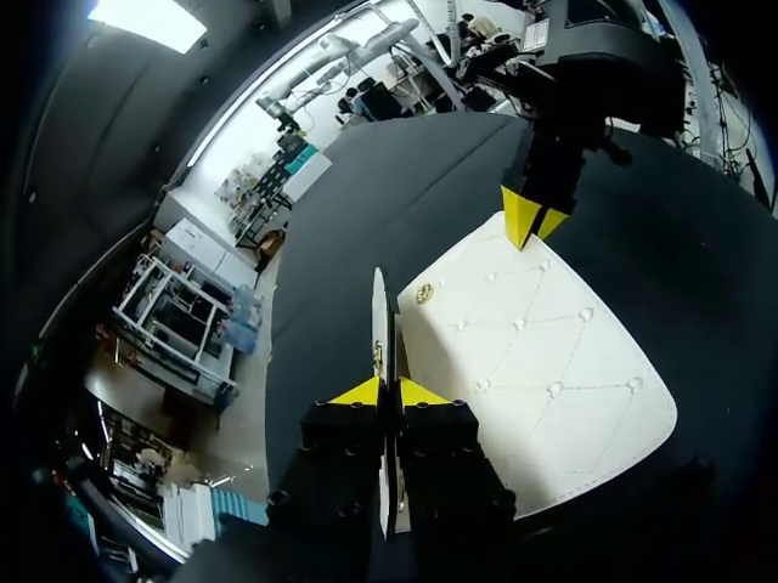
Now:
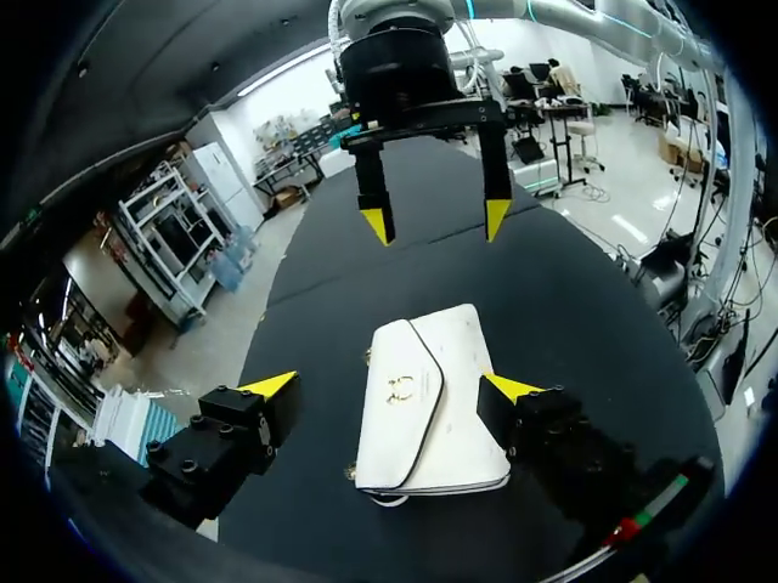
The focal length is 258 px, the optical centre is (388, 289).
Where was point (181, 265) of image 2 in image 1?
[195, 346]
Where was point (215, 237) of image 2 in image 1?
[217, 307]
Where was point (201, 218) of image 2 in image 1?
[196, 294]
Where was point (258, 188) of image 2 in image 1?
[241, 246]
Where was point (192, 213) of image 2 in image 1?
[187, 293]
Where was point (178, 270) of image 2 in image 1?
[193, 352]
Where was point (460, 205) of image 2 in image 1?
[432, 154]
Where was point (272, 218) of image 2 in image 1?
[265, 268]
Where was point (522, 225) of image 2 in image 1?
[505, 139]
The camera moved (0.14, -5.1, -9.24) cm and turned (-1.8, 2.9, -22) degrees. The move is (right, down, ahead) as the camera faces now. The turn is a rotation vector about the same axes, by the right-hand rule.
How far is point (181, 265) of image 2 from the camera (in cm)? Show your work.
Same point in image 1: (195, 346)
Lens distortion: too large to triangulate
Depth: about 250.8 cm
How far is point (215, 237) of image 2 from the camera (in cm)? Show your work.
Same point in image 1: (217, 307)
Lens distortion: too large to triangulate
Depth: about 318.2 cm
